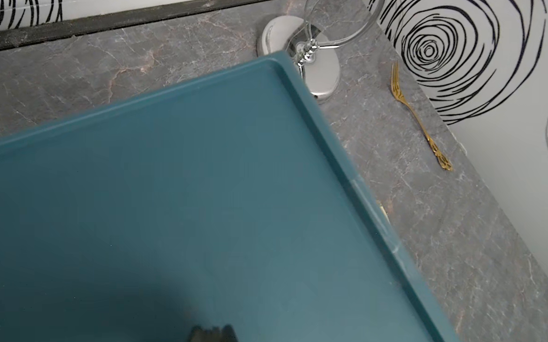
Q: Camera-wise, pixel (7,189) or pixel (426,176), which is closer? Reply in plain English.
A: Of the two, pixel (7,189) and pixel (426,176), the one nearest the camera is pixel (7,189).
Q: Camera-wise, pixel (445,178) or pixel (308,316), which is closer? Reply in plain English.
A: Of the two, pixel (445,178) and pixel (308,316), the one nearest the camera is pixel (308,316).
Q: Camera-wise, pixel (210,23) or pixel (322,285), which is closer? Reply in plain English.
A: Of the two, pixel (210,23) and pixel (322,285), the one nearest the camera is pixel (322,285).
